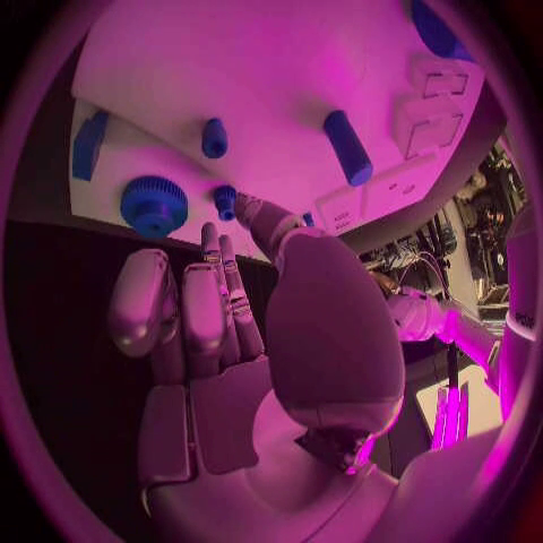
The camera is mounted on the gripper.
Q1. Kindly provide the distance between point (204, 210) and the blue gear seen at (154, 204).
[A] 5.4 centimeters [B] 10.8 centimeters
A1. [A] 5.4 centimeters

Q2. Kindly provide the distance between the blue cylinder seen at (347, 147) and the small blue peg seen at (226, 201).
[A] 5.9 centimeters [B] 13.7 centimeters [C] 9.0 centimeters [D] 3.9 centimeters
A2. [C] 9.0 centimeters

Q3. Kindly provide the distance between point (265, 173) and point (319, 207).
[A] 21.0 centimeters [B] 31.5 centimeters [C] 13.9 centimeters [D] 9.3 centimeters
A3. [D] 9.3 centimeters

Q4. Kindly provide the distance between point (345, 160) and point (180, 209).
[A] 21.3 centimeters [B] 12.0 centimeters [C] 6.8 centimeters [D] 3.8 centimeters
A4. [B] 12.0 centimeters

Q5. Kindly provide the distance between point (190, 216) and point (311, 131).
[A] 12.4 centimeters [B] 24.7 centimeters
A5. [A] 12.4 centimeters

Q6. Please tell me the depth of the small blue peg seen at (226, 201) as seen from the camera.
[A] 17.9 centimeters [B] 11.4 centimeters [C] 7.3 centimeters [D] 28.0 centimeters
A6. [B] 11.4 centimeters

Q7. farther from camera: the blue cylinder seen at (347, 147) than the blue gear seen at (154, 204)?
[A] Yes [B] No
A7. [B] No

